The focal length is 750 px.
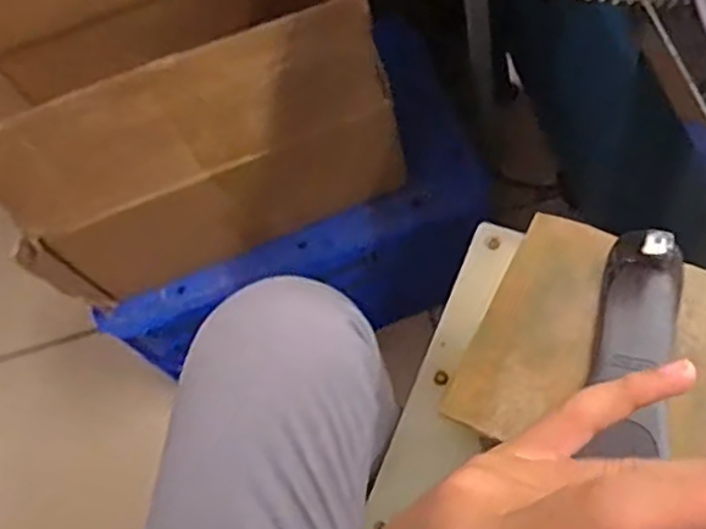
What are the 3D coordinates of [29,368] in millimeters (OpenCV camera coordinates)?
(-522, 178, 1419)

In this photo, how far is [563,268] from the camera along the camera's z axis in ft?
1.540

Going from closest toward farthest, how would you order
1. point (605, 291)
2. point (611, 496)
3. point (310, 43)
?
point (611, 496) → point (605, 291) → point (310, 43)

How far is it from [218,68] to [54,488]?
79.6 centimetres

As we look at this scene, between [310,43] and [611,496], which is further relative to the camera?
[310,43]

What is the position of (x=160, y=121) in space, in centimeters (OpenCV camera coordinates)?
(-19.9, -15.5, 89.2)

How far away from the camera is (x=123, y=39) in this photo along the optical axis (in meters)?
1.138

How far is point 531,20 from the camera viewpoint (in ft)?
4.114

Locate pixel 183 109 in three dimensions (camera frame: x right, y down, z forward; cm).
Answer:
(-17.5, -17.0, 89.2)

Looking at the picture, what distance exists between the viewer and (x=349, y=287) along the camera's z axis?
43.97 inches

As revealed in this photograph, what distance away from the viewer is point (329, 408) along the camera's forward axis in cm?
50.0

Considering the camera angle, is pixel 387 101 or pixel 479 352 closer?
pixel 479 352

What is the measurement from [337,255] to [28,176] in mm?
380

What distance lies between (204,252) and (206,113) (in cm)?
25.5

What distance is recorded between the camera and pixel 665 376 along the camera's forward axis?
227 millimetres

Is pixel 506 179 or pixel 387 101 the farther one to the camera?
pixel 506 179

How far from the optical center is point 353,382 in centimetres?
51.9

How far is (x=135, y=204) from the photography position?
98.1cm

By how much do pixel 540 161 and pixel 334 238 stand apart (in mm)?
448

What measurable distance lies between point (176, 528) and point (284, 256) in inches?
25.75

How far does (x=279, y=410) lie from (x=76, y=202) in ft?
1.832

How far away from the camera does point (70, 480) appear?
1.327 m

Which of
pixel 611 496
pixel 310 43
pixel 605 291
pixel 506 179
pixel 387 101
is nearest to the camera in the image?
pixel 611 496
